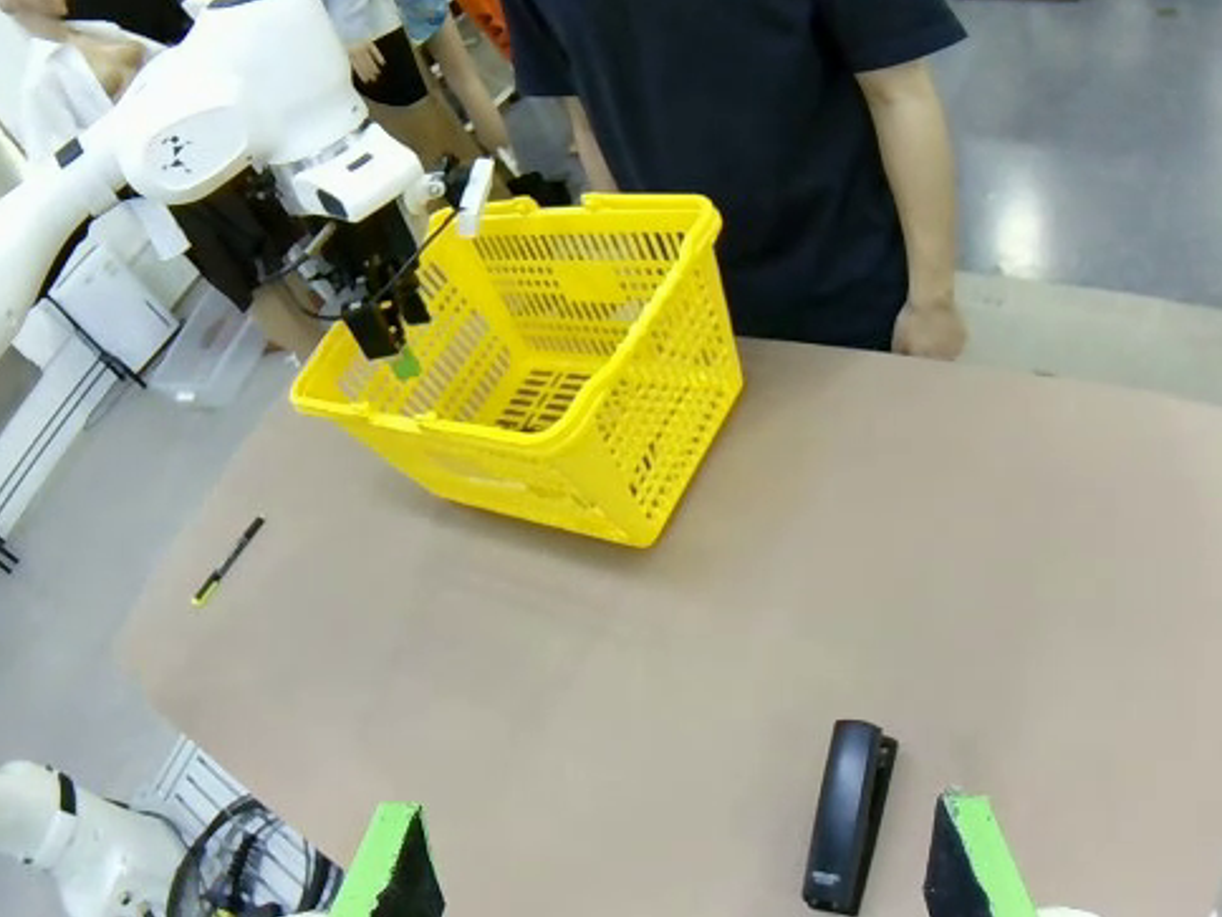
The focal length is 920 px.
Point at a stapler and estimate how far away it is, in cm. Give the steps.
Location: (844, 814)
Opposite edges: (828, 910), (868, 722)
Apparent span = √((868 - 828)² + (910 - 722)²) = 192 px
Real span ≈ 11.6 cm
Depth = focal length · real span / apparent span = 920 · 11.6 / 192 = 55.6 cm
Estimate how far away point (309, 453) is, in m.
1.061
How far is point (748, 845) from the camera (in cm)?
58.5
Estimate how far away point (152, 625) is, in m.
1.011
